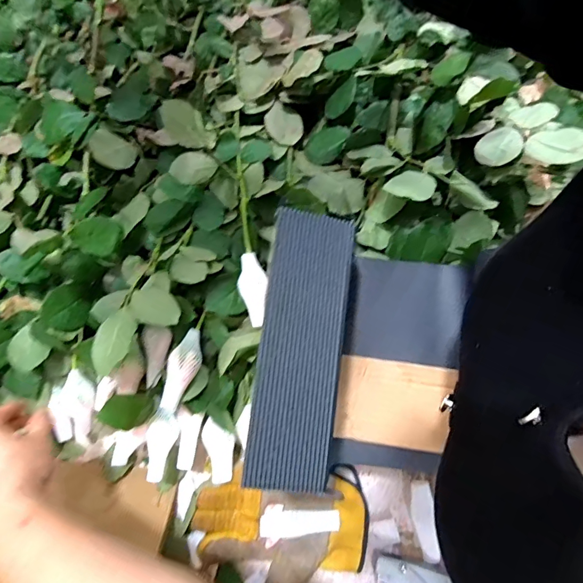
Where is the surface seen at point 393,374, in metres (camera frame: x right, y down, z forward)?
(0.103, 0.085, 0.417)

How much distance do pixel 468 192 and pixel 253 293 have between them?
0.25 meters

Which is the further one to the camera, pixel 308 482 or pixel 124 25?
pixel 124 25

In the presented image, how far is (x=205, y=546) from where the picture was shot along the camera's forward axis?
17.81 inches

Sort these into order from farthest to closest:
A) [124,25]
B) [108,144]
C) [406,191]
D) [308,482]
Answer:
[124,25], [108,144], [406,191], [308,482]

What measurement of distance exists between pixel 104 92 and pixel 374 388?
0.45 metres

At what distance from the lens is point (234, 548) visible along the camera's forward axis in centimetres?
46.0

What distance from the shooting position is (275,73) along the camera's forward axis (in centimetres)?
51.5

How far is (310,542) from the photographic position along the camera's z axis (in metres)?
0.46

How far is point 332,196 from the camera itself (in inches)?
19.30

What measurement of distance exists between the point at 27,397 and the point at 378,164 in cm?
49.0

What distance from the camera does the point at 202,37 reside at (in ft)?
1.76

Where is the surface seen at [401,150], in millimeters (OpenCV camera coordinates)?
(124, -159, 463)

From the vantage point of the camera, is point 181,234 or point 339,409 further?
point 181,234

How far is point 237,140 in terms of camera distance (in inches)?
19.35

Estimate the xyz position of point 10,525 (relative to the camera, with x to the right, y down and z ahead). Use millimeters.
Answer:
(-198, 165, 290)

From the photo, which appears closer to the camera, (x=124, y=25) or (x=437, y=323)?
(x=437, y=323)

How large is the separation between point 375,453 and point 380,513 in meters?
0.13

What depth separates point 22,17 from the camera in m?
0.50

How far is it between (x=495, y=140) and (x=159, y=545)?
57.8 cm

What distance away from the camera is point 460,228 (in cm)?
43.5

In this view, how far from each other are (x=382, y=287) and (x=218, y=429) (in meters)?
0.24

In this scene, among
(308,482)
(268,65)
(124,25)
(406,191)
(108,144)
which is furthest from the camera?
(124,25)
